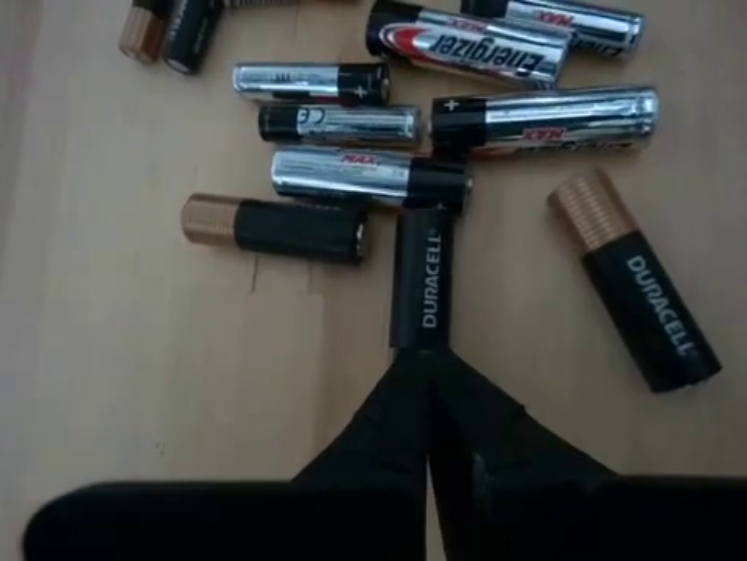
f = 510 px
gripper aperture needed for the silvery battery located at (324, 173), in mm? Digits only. 13
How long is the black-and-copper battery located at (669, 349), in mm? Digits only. 49
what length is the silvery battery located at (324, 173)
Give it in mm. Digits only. 51
